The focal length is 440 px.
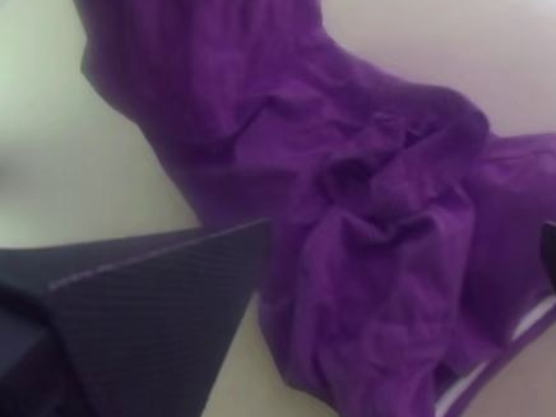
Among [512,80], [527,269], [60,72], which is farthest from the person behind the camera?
[60,72]

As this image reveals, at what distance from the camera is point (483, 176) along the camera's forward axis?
249 millimetres

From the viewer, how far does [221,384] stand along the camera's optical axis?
316mm

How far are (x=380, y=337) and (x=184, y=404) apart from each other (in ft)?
0.701

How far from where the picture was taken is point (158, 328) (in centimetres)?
7.3

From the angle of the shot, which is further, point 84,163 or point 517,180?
point 84,163

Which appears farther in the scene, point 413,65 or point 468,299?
point 413,65

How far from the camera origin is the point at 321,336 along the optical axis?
0.285m

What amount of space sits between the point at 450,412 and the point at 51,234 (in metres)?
0.385

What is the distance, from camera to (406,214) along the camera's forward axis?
0.265 meters

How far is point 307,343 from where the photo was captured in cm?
28.4

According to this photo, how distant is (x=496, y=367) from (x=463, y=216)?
0.111 metres

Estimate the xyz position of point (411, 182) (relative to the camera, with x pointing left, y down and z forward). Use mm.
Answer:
(-82, -15, 261)

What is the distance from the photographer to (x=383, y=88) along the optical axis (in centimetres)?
25.6

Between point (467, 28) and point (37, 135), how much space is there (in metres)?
0.475

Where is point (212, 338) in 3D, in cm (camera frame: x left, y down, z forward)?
(1.5, 2.8, 9.0)

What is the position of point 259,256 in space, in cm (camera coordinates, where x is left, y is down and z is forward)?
(0.5, 1.2, 10.9)

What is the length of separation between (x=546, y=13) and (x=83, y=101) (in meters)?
0.483

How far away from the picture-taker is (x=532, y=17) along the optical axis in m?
0.315

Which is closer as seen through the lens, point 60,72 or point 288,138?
point 288,138

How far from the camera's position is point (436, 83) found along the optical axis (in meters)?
0.327

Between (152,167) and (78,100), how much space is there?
0.491ft

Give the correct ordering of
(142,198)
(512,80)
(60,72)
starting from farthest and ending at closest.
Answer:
(60,72)
(142,198)
(512,80)
